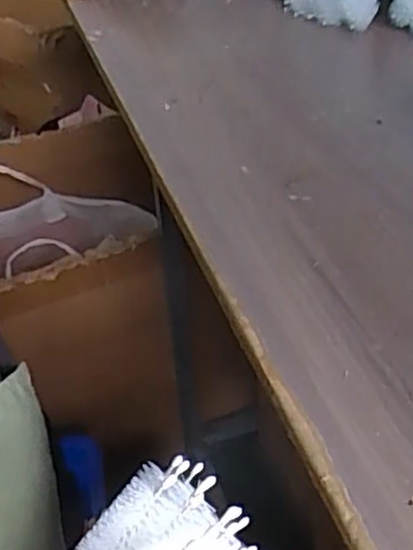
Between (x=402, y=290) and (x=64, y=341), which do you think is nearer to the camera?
(x=402, y=290)

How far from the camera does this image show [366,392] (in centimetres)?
35.6

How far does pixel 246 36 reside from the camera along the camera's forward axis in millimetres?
759

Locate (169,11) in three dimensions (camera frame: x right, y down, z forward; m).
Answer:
(-0.037, -0.286, 0.821)

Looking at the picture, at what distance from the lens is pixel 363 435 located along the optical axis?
0.333 meters

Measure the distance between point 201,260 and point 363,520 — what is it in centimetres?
20.6

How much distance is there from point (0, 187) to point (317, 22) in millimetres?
515

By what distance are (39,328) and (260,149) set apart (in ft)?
1.395

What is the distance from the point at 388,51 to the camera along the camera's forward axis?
70.9 centimetres

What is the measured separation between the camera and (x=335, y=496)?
1.009 ft

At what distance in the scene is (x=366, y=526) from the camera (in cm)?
29.2

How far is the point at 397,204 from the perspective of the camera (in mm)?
492

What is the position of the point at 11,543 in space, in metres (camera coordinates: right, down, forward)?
(-0.106, 0.147, 0.379)

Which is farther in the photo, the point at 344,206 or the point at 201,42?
the point at 201,42

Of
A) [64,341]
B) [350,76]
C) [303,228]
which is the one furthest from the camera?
[64,341]

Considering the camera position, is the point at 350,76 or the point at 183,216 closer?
the point at 183,216

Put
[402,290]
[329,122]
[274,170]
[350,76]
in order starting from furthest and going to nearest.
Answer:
[350,76] → [329,122] → [274,170] → [402,290]

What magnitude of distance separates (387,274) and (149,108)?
0.278m

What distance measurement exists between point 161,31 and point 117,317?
13.53 inches

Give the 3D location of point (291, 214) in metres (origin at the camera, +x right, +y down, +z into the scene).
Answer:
(0.060, -0.041, 0.488)

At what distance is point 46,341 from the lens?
2.944ft

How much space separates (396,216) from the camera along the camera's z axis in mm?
479

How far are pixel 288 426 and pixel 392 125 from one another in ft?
1.085
